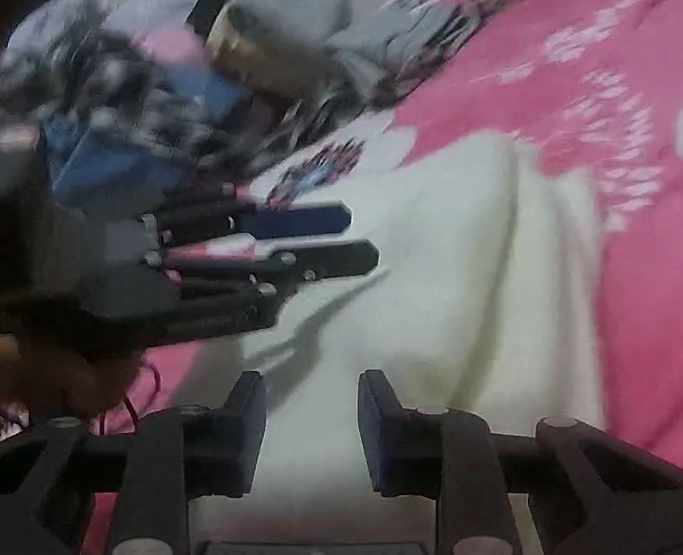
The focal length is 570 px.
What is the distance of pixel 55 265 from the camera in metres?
0.22

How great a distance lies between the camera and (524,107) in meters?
0.46

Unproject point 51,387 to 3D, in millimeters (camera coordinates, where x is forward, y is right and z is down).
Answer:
(250, -137, 54)

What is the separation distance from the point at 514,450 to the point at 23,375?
0.24m

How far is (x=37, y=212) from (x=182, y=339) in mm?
78

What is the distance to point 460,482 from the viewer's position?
0.250ft

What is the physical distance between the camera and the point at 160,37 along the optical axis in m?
0.88

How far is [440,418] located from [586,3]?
599 millimetres

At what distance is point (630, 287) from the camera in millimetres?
262

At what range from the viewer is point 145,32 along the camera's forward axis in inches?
35.96

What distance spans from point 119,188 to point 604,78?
0.56 meters

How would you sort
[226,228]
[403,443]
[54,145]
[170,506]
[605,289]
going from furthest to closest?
[54,145] → [226,228] → [605,289] → [403,443] → [170,506]

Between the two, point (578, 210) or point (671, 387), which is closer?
point (671, 387)

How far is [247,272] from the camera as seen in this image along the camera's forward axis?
25.4 cm

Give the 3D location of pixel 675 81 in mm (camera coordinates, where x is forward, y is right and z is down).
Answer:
(357, 247, -139)

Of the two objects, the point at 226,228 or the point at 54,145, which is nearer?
the point at 226,228

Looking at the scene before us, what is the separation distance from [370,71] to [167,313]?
0.49m

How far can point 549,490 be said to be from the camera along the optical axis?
7.9 centimetres

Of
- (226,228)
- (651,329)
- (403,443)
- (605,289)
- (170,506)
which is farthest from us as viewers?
(226,228)

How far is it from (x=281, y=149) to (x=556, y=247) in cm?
50.9

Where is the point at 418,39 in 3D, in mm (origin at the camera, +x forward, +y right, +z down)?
(667, 97, -290)

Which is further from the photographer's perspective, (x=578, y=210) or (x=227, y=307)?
(x=578, y=210)

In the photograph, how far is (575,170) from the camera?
12.97 inches
